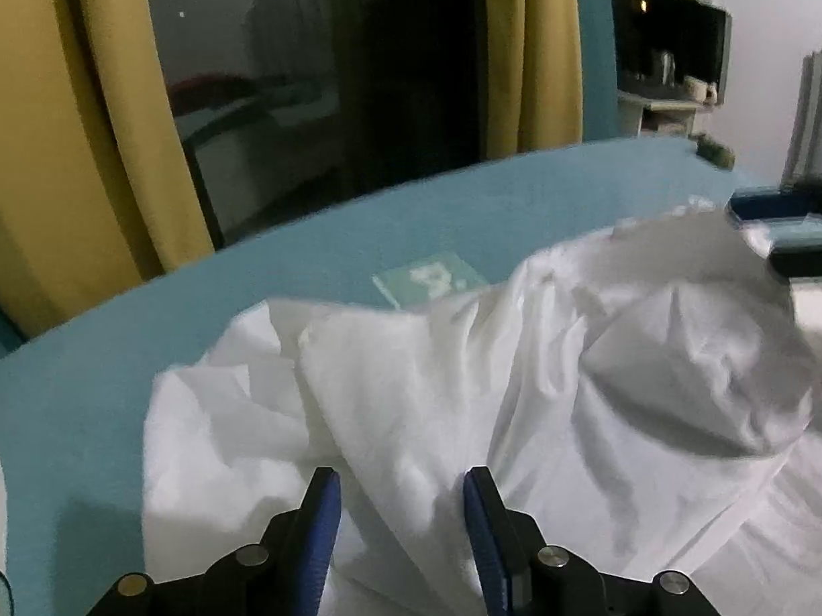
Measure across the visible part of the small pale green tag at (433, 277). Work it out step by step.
Physical size ~ 6.5 cm
Edge pixels: (381, 293), (472, 267)
Size in pixels = sqrt((472 - 381)**2 + (293 - 267)**2) = 95 px
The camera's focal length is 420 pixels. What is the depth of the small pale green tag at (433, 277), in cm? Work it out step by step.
Distance from the camera = focal length * physical size / size in pixels = 420 * 6.5 / 95 = 28.7 cm
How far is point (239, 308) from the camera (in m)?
0.276
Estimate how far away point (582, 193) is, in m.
0.351
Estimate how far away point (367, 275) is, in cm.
28.1
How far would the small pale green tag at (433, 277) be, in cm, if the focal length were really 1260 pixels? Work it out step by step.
Distance from the camera = focal length * physical size / size in pixels = 1260 * 6.5 / 95 = 86.2 cm
